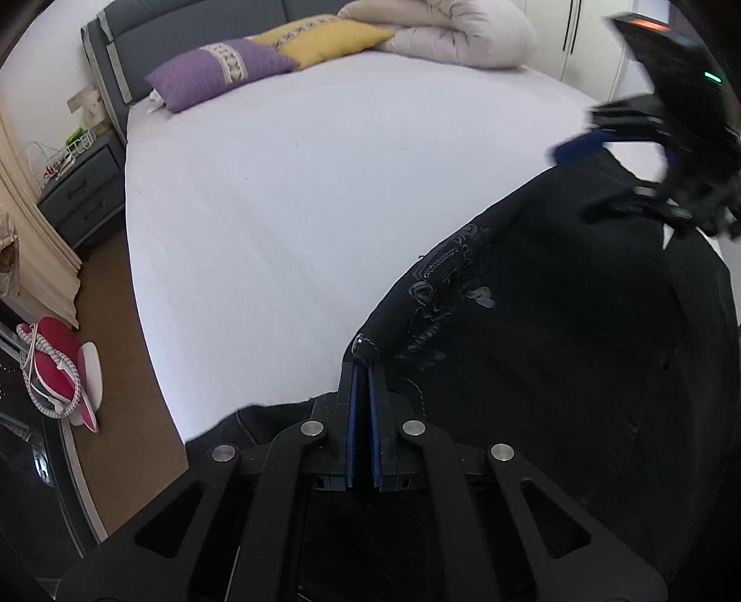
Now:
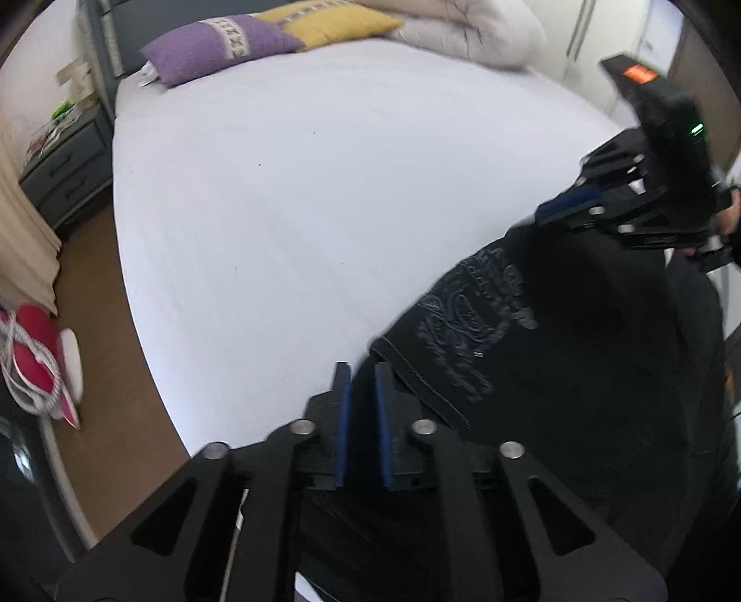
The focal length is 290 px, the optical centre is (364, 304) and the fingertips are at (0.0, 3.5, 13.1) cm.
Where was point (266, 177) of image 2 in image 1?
[263, 186]
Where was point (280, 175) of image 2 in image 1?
[275, 184]
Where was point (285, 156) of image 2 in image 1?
[281, 167]
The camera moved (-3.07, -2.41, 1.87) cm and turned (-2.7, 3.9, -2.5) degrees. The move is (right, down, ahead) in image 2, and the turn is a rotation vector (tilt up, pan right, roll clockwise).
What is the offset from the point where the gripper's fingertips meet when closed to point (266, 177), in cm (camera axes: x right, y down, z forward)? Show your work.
Same point in image 1: (263, 186)
Lens distortion: too large to triangulate
Depth ≈ 26.5 cm
Right of the camera ≈ -10.1 cm
Down from the camera ≈ -13.0 cm
Offset = (right, down, depth) − fingertips = (-10.1, -13.0, 26.5) − (0.0, 3.5, 13.1) = (-10.1, -16.5, 13.4) cm
Between the fingers? no
